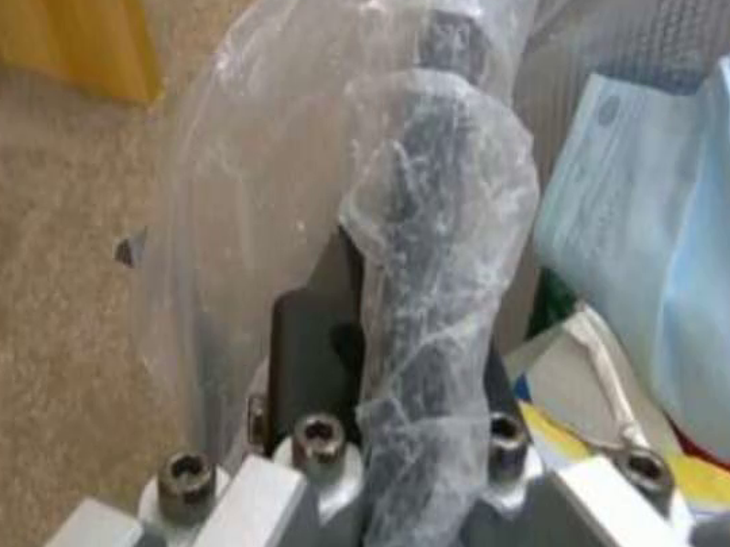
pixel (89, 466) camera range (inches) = 16.1
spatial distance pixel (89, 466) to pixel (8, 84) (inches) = 12.1
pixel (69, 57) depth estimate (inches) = 21.3
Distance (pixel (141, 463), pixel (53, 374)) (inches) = 3.4
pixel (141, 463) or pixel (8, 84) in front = pixel (141, 463)
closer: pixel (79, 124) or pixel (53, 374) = pixel (53, 374)
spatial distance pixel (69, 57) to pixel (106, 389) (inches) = 9.4
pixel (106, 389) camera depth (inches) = 17.1
